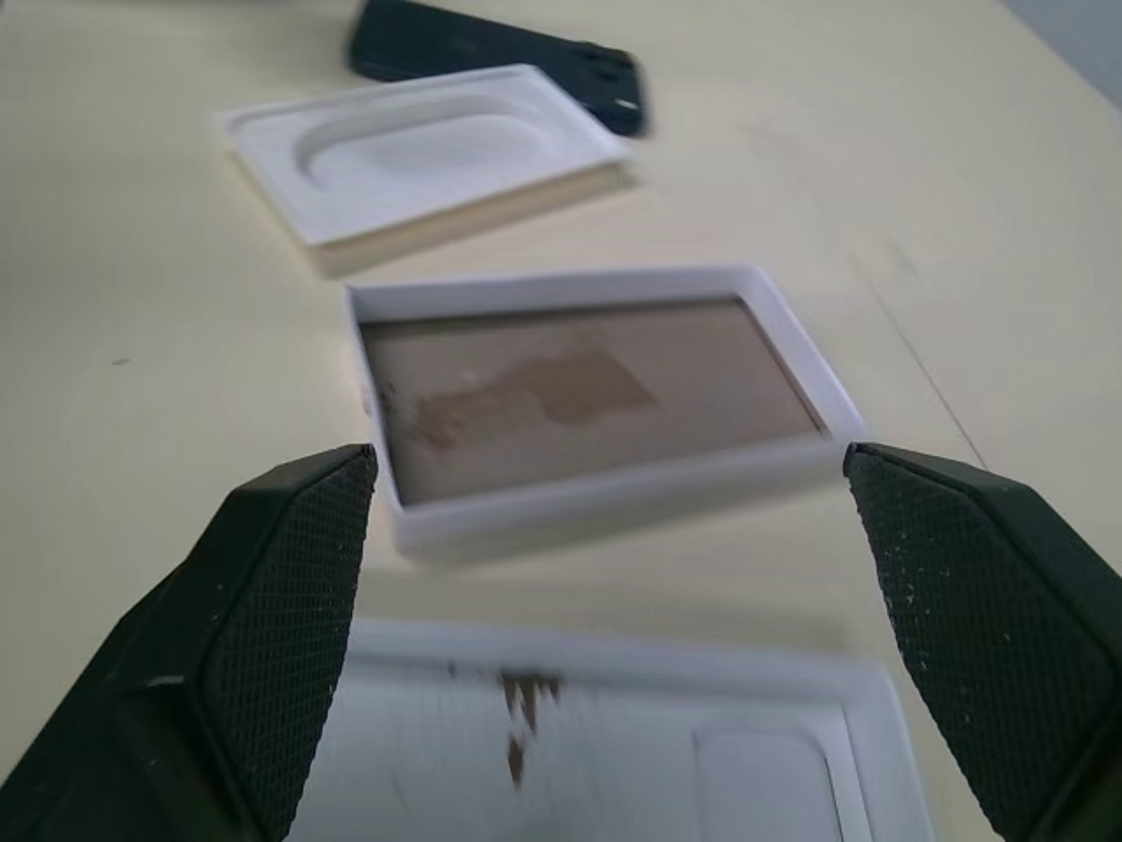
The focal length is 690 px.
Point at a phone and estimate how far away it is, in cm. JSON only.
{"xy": [404, 39], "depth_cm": 36.1}
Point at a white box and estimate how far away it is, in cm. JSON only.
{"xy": [465, 293], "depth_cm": 27.0}
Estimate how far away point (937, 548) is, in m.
0.079
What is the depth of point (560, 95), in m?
0.360
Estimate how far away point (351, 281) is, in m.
0.271
